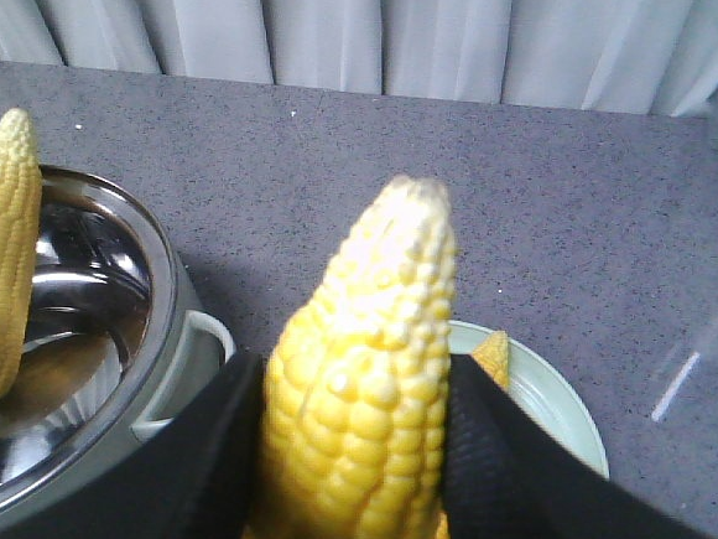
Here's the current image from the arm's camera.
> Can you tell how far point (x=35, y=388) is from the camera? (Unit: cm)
41.1 cm.
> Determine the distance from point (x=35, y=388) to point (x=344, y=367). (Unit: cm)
37.3 cm.
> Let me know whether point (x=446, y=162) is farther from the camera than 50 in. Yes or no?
No.
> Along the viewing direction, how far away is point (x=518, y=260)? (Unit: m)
0.529 m.
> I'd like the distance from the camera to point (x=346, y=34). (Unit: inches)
24.7 in.
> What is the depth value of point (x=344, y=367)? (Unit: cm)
10.9 cm.
